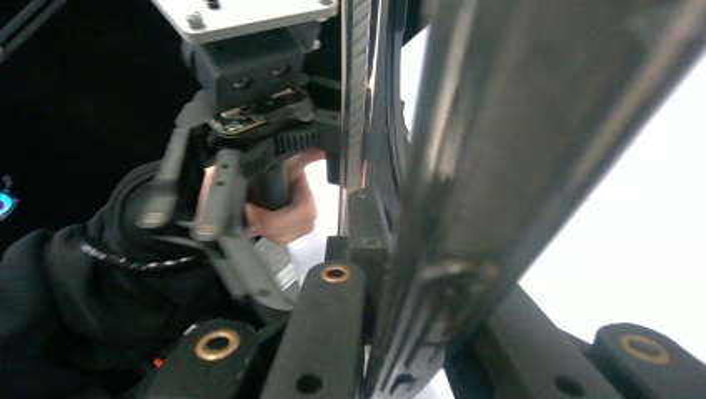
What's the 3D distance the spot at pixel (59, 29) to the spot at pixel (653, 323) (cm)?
Approximately 79.9 centimeters.
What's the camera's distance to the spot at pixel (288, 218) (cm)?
That's 22.7 centimeters.
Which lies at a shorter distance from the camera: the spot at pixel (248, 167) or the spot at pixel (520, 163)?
The spot at pixel (520, 163), by the look of it.
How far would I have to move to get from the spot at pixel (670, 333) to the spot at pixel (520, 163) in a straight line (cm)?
About 18.2 centimeters, straight-line.
